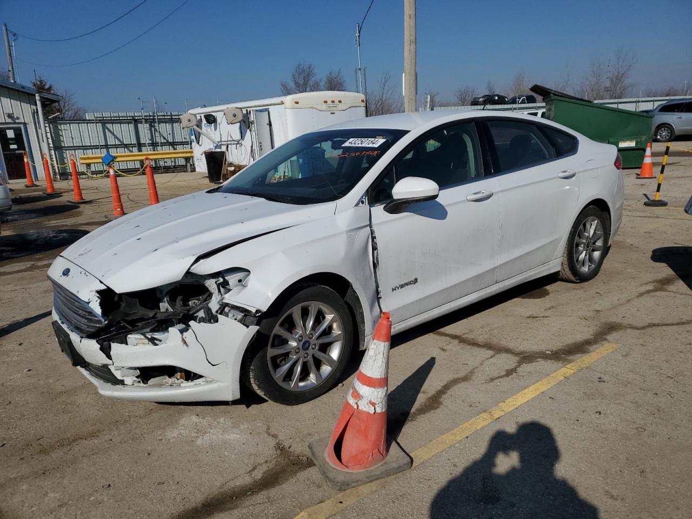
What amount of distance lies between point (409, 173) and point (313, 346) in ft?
4.62

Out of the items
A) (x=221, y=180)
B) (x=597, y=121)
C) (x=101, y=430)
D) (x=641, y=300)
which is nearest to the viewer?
(x=101, y=430)

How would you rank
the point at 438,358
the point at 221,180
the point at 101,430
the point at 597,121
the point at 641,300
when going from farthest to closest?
the point at 221,180 > the point at 597,121 > the point at 641,300 > the point at 438,358 > the point at 101,430

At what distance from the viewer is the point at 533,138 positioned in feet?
15.5

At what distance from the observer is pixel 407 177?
352cm

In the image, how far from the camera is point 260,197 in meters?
3.79

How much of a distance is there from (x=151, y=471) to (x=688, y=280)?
508 cm

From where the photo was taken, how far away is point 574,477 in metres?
2.53

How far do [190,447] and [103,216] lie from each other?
967cm

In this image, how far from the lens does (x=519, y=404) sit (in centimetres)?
316

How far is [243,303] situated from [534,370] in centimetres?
203

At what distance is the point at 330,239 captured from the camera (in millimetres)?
3227

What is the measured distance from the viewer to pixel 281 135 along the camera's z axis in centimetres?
1501

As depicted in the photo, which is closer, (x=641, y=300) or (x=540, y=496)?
(x=540, y=496)

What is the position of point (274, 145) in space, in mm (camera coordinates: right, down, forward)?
(-2042, -3269, 15250)

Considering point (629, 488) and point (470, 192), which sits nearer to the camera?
point (629, 488)

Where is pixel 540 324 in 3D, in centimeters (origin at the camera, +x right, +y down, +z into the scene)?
(159, 53, 435)

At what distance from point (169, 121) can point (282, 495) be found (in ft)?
91.8

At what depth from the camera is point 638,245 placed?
264 inches

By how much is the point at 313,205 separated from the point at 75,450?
196 cm

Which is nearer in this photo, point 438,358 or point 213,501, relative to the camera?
point 213,501

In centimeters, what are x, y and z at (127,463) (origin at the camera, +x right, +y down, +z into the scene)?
(-116, 108, 282)

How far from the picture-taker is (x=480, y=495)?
244 cm
